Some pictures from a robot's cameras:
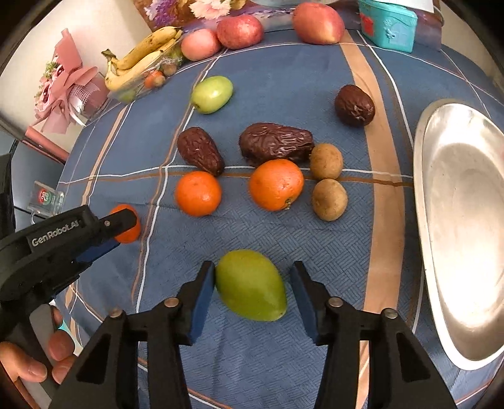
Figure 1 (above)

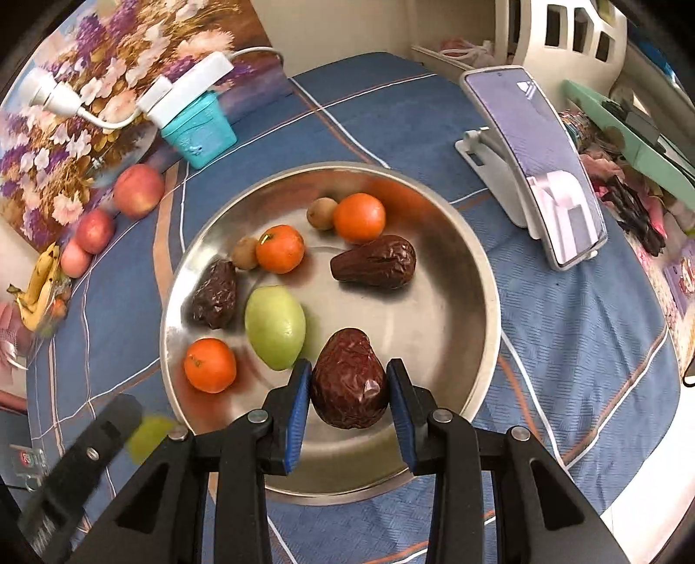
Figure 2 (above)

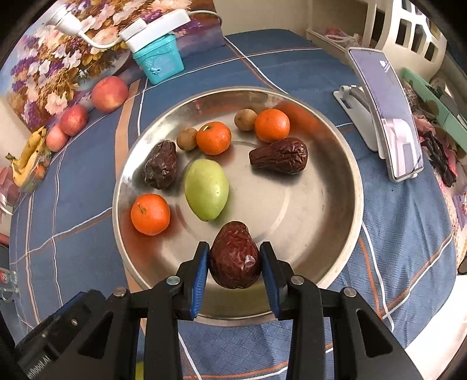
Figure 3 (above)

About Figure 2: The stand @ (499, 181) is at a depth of 0.184 metres.
